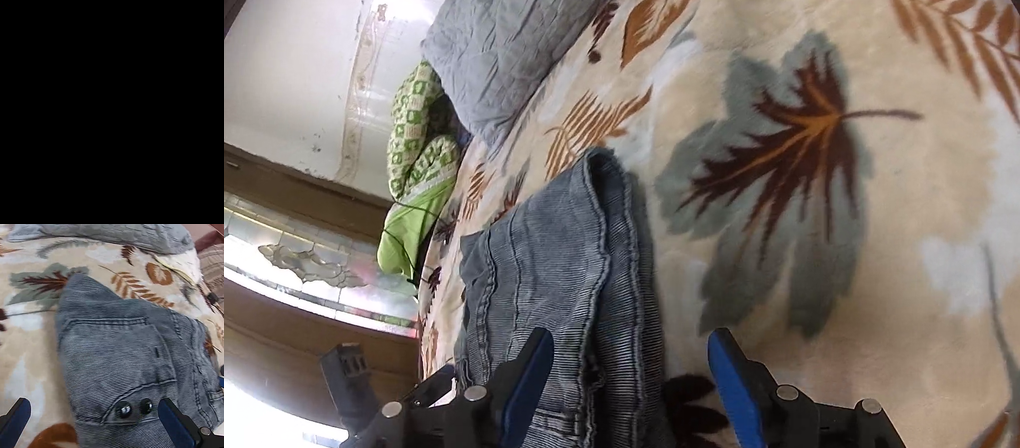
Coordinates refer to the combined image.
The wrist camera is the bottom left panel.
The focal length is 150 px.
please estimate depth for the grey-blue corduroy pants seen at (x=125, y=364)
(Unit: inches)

5.1 in

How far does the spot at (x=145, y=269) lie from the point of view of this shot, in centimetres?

40.4 cm

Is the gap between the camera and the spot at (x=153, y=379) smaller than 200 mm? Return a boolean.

True

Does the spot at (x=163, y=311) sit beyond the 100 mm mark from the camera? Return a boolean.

True

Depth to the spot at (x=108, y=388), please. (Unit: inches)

4.6 in

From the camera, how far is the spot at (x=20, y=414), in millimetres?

76 mm

